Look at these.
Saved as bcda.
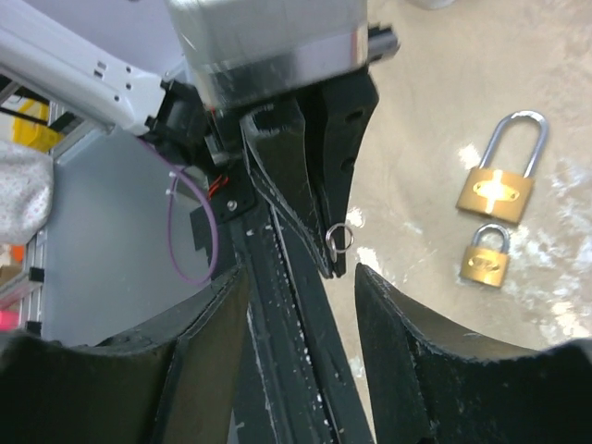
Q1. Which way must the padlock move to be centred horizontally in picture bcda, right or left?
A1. Left

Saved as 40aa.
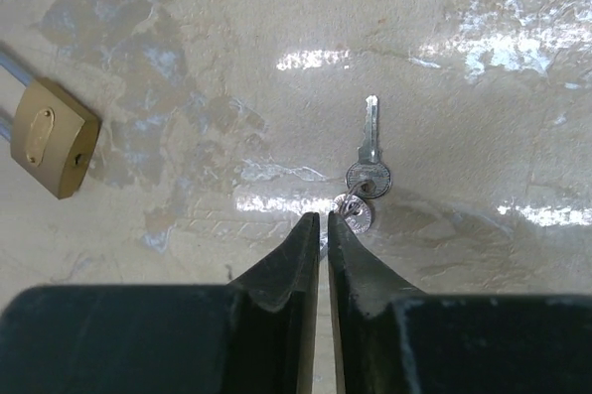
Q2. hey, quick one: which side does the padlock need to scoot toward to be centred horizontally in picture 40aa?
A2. Right

